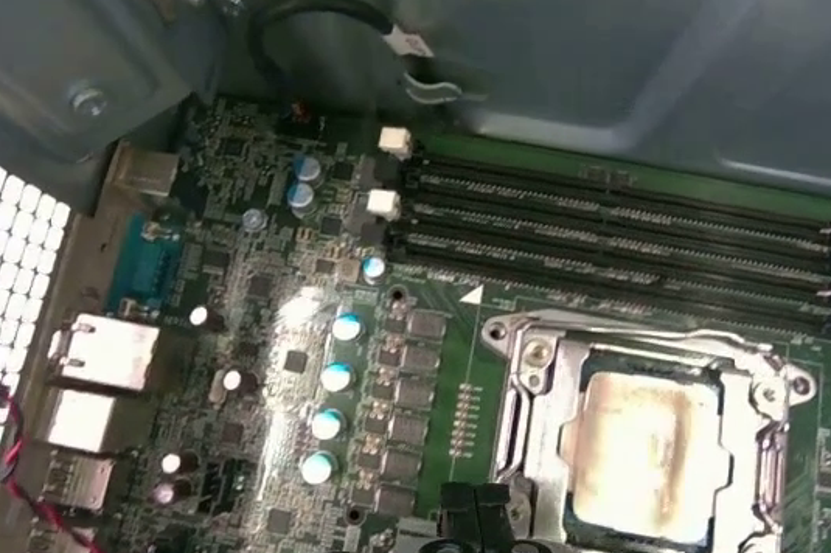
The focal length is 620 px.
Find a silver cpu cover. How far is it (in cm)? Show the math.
Location: (642, 435)
Edges: (499, 433), (784, 470)
Size in the image = √((784 - 499)² + (470 - 433)²) = 287 px
Real size ≈ 8.3 cm
Distance from the camera = focal length × real size / size in the image = 620 × 8.3 / 287 = 17.9 cm
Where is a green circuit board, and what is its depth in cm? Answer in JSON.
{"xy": [278, 281], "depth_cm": 19.3}
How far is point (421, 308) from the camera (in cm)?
19.1
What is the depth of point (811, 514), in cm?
17.9
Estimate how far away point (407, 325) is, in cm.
18.4
